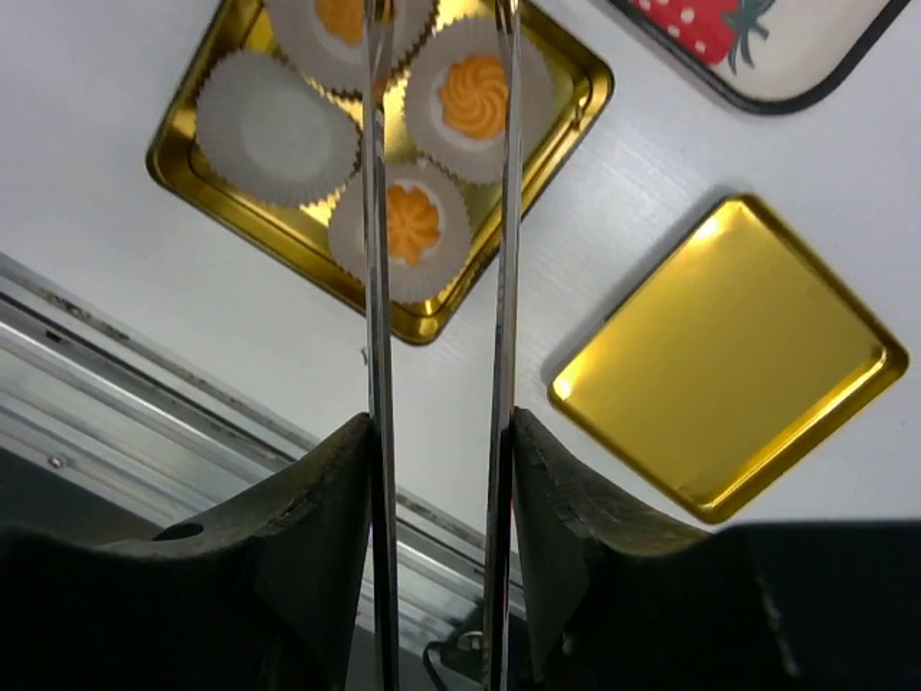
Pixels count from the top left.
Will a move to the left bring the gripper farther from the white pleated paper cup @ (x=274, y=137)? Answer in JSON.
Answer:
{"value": false}
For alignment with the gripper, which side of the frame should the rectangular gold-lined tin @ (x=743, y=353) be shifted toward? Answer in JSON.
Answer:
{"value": "left"}
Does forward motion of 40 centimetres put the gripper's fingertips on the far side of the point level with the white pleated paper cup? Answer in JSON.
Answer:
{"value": true}
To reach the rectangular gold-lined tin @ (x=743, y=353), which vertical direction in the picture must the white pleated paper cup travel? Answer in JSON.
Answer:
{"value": "down"}
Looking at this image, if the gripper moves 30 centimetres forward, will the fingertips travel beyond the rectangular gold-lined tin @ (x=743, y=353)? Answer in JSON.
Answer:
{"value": true}
